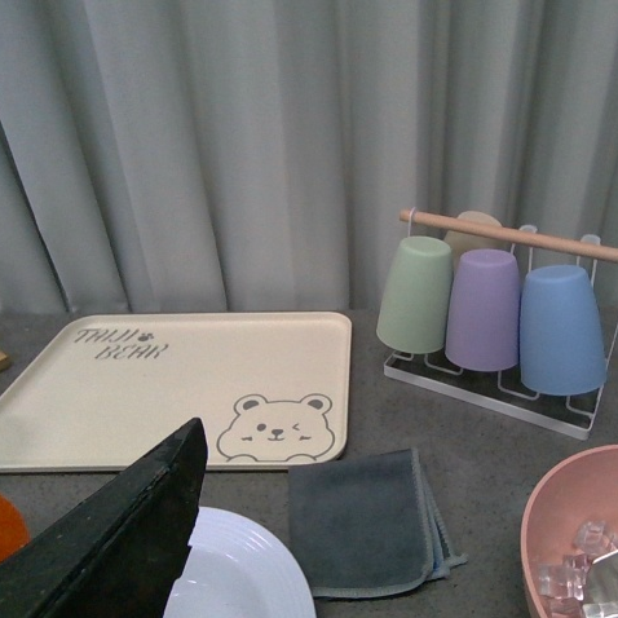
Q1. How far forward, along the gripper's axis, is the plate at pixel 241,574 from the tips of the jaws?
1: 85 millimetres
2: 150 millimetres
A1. 2: 150 millimetres

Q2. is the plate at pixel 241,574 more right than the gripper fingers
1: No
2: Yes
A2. 1: No

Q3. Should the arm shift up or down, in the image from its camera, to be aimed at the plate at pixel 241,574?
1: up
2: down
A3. 2: down

